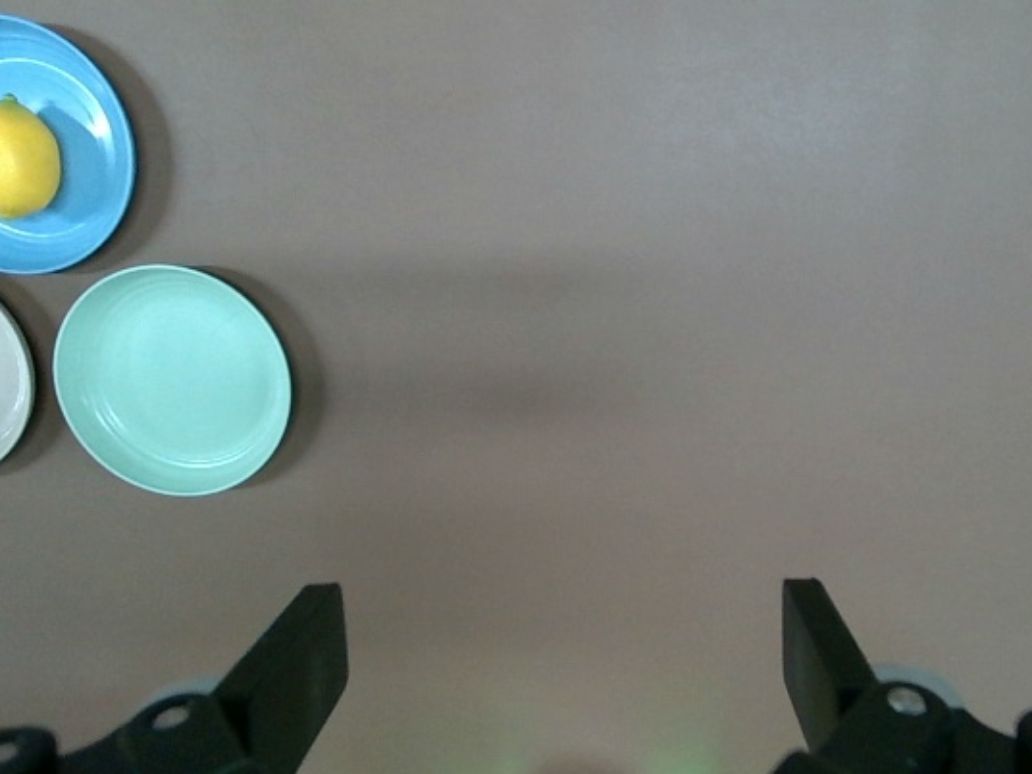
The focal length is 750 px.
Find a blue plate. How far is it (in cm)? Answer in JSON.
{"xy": [95, 162], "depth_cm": 59.2}
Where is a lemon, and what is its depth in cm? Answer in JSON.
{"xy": [18, 158], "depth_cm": 54.9}
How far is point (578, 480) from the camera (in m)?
0.640
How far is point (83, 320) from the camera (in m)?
0.608
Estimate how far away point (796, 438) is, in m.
0.625
